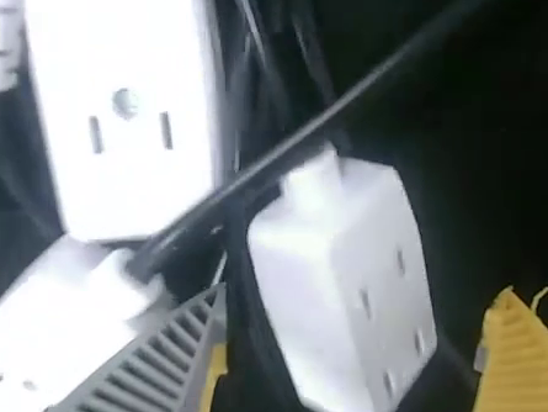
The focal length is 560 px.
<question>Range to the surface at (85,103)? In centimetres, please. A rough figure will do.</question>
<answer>Approx. 10 cm.</answer>
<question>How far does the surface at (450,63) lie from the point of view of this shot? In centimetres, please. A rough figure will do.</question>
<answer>Approx. 12 cm.</answer>
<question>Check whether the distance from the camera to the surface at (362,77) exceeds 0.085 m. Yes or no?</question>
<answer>Yes.</answer>
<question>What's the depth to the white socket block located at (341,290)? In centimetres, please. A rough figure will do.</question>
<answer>Approx. 10 cm.</answer>
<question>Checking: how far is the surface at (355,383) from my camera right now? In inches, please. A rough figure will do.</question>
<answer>Approx. 4 in.</answer>
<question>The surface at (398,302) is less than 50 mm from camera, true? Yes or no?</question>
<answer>No.</answer>
